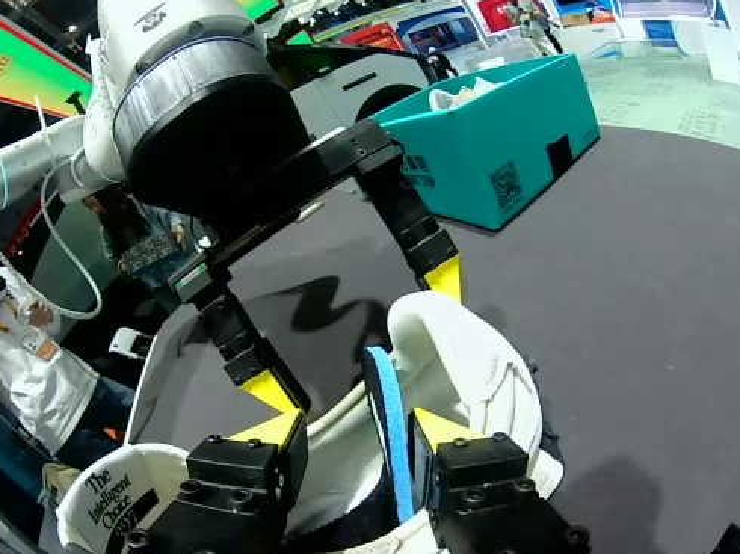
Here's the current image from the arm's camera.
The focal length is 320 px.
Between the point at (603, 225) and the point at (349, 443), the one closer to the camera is the point at (349, 443).
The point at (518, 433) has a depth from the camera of 0.098 m.
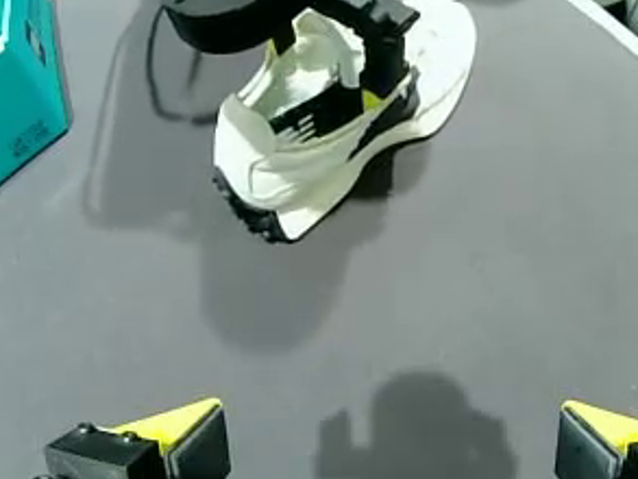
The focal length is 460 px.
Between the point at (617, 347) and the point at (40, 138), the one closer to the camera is the point at (617, 347).
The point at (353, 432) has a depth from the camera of 0.306 m.
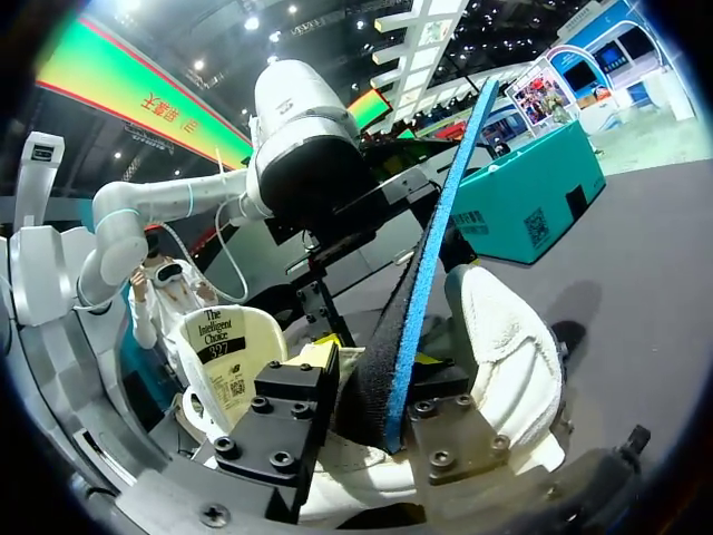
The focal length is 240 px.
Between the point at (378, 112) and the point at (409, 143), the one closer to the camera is the point at (409, 143).
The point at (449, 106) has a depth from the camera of 6.321 m.
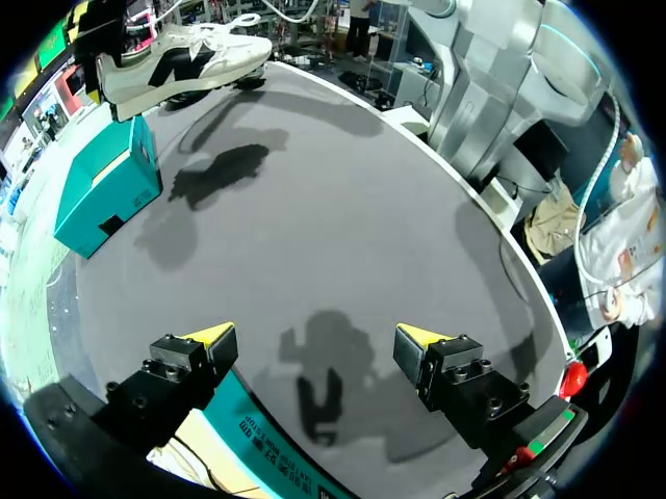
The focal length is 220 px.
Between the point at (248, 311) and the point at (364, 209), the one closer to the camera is the point at (248, 311).
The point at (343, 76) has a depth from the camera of 2.093 m.
